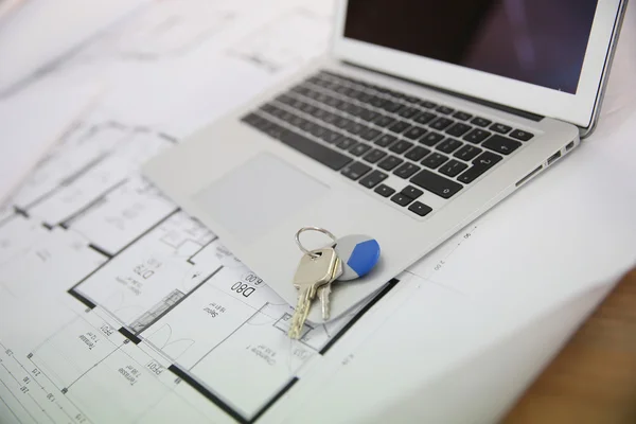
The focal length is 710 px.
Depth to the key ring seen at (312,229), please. 498 millimetres
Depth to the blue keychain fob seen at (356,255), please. 475 millimetres
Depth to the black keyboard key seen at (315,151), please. 611 millimetres
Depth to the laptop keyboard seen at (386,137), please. 593 millimetres
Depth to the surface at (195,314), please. 513 millimetres
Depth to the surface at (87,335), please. 523 millimetres
